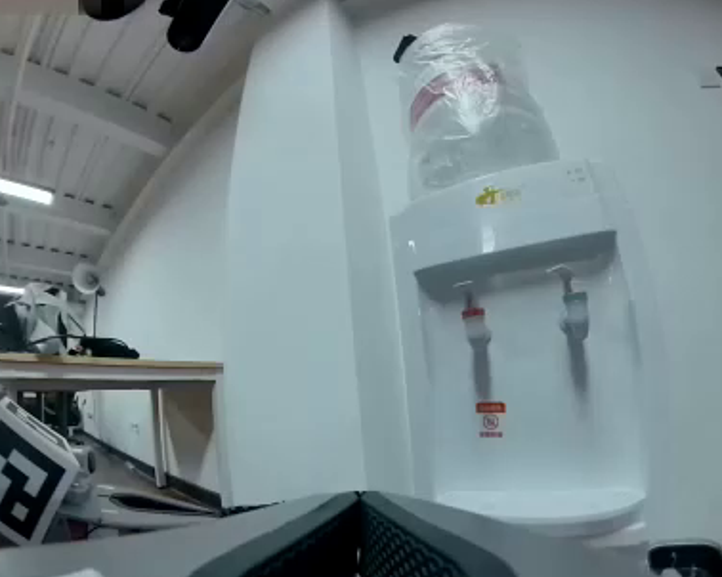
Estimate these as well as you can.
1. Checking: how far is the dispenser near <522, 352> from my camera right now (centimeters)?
29.9
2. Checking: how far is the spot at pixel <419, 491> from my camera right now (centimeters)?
28.2
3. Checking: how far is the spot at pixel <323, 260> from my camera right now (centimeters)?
71.0
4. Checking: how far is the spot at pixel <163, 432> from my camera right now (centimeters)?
158.2
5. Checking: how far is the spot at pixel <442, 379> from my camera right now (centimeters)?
33.0
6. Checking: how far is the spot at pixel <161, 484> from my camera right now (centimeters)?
144.9
